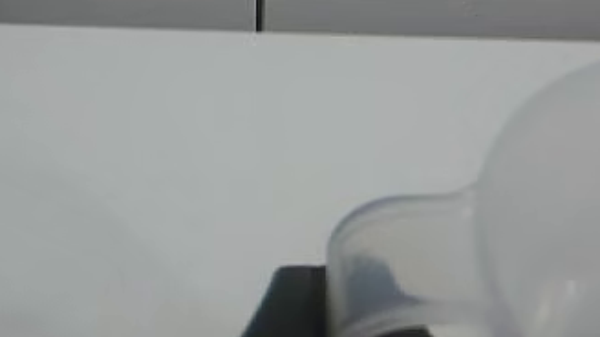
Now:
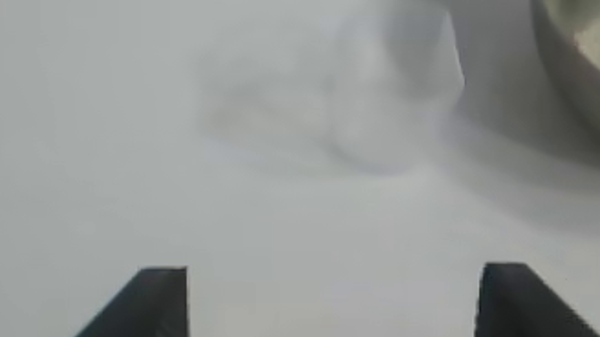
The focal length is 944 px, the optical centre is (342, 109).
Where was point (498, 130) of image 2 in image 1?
out of view
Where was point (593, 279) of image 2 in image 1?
out of view
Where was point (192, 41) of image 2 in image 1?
out of view
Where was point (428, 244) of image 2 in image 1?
out of view
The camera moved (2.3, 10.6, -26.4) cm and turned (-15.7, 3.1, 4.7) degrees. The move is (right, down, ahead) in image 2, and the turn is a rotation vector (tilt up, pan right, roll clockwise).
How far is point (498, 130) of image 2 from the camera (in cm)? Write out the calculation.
Same point in image 1: out of view, so can't triangulate
Estimated depth: about 49.6 cm
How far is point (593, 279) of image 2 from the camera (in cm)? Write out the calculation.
Same point in image 1: out of view, so can't triangulate
Estimated depth: about 44.5 cm
